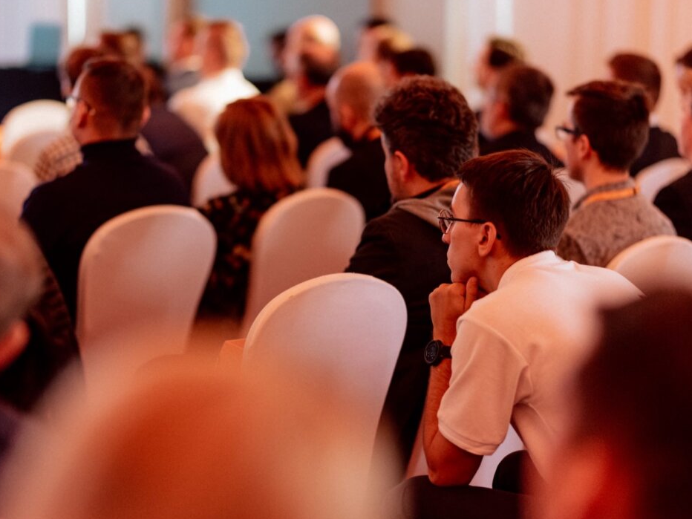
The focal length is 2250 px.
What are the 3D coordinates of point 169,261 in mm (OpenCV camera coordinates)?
(-555, 7, 7092)

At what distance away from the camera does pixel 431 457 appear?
437cm

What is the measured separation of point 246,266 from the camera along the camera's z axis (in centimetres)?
802

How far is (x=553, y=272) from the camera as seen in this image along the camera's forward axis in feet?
14.2

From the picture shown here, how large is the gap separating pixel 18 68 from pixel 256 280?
10282 millimetres

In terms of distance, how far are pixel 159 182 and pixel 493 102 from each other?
7.55 ft

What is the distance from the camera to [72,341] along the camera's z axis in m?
6.22

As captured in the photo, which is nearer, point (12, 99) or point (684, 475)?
point (684, 475)

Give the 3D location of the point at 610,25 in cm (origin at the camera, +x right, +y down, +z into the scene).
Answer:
(197, -174, 1683)

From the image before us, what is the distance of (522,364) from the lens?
4.08 m

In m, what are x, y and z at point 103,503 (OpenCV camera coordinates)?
(-0.17, 0.17, 1.59)

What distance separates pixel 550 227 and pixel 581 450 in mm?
2480

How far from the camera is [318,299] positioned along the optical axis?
4.80 meters

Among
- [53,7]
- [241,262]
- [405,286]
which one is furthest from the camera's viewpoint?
[53,7]

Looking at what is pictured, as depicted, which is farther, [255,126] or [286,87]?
[286,87]

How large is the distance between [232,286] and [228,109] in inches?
28.7

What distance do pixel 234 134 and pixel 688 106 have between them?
5.36 feet

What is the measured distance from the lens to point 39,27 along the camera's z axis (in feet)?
73.3

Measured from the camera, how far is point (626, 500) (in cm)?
206

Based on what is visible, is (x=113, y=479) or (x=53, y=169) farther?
(x=53, y=169)

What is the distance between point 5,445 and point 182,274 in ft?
14.0

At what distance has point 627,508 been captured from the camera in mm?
2062

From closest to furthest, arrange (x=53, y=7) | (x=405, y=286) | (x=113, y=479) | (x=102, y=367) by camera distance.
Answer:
(x=113, y=479), (x=405, y=286), (x=102, y=367), (x=53, y=7)
